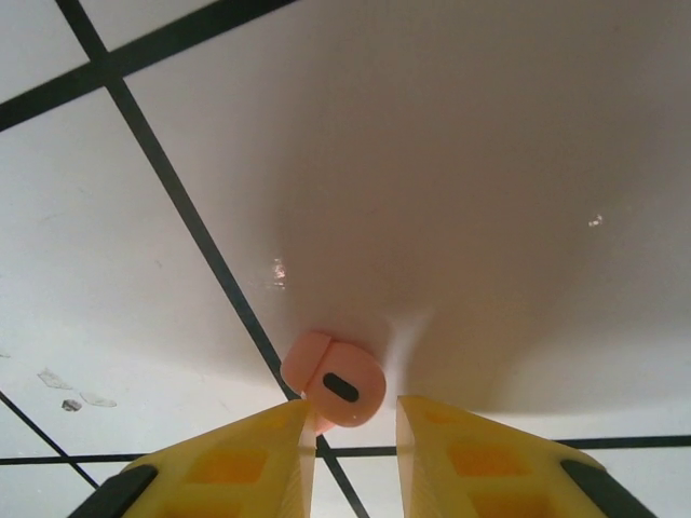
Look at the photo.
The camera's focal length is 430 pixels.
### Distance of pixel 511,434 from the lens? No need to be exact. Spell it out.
Three inches.

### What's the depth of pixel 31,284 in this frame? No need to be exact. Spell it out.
Four inches.

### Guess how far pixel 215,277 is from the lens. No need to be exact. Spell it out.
Three inches.

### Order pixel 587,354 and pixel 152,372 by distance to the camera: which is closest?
Pixel 587,354.

